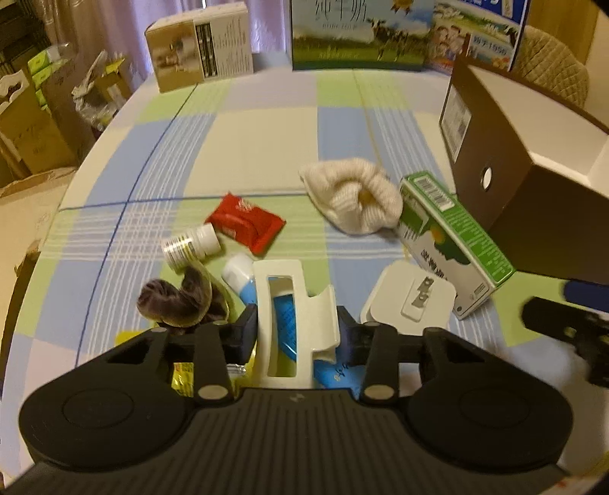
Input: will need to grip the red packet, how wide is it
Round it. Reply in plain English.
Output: Somewhere near 4 centimeters.
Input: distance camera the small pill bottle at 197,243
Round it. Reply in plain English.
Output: Approximately 22 centimeters.
